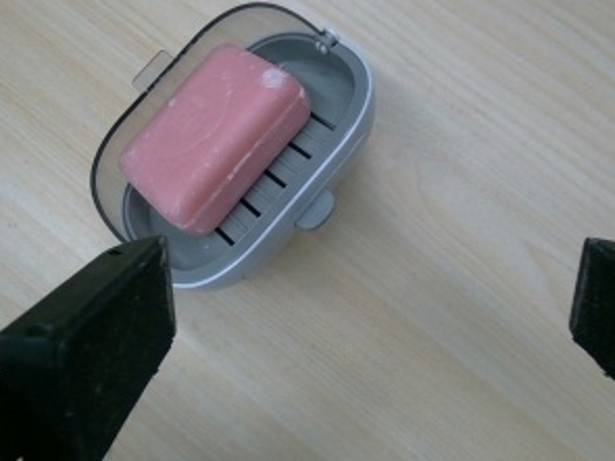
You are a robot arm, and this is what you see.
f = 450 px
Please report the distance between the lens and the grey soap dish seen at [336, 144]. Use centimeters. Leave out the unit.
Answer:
18.4
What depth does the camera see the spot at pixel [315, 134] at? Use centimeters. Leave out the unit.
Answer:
19.9
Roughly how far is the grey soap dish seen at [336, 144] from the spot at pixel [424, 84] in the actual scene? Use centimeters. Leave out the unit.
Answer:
9.4
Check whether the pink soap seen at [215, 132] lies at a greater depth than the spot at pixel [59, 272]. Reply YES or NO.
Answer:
NO.
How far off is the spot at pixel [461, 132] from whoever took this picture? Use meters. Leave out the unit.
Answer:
0.243
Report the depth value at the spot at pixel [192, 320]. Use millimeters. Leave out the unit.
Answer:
240
